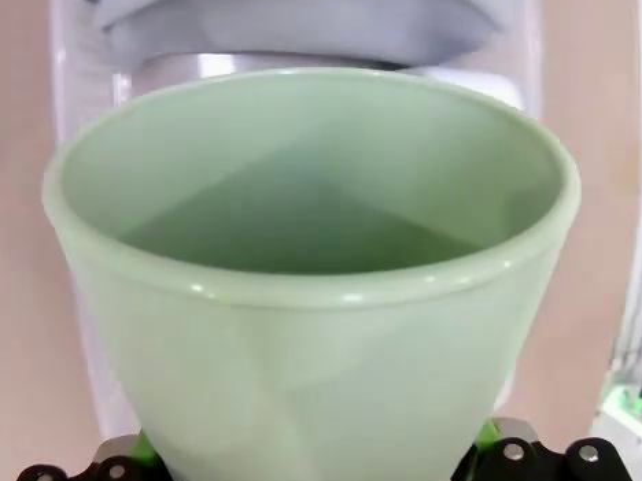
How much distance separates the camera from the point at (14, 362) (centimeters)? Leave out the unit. 27
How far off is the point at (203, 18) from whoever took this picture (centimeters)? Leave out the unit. 20
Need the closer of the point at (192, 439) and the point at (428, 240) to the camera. point at (192, 439)
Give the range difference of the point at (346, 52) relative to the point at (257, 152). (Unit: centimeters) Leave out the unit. 12
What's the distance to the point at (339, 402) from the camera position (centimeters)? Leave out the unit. 6
